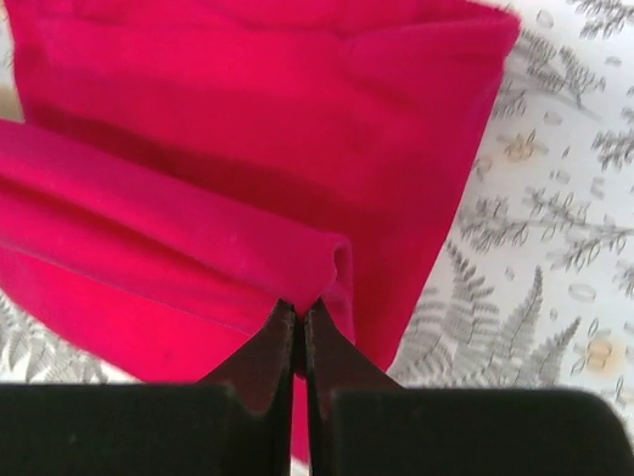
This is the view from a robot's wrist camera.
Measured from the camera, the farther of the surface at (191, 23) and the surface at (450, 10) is the surface at (191, 23).
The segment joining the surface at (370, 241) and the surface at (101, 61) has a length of 16.9 centimeters.
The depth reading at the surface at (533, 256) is 20.7 centimeters.
